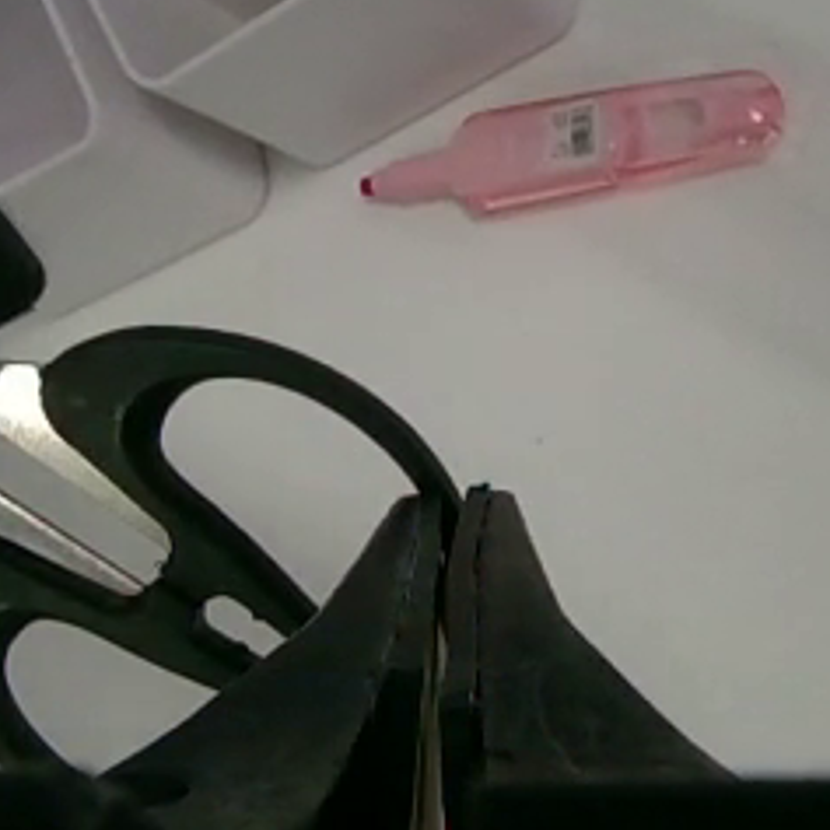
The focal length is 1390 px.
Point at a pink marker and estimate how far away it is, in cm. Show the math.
Location: (677, 127)
Edge pixels: (563, 100), (582, 196)
Size in pixels = √((582 - 563)² + (196 - 100)²) = 98 px
Physical size ≈ 2.5 cm
Distance from the camera = focal length × physical size / size in pixels = 1390 × 2.5 / 98 = 35.5 cm
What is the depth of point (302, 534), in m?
0.373
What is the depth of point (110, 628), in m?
0.149
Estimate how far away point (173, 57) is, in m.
0.351
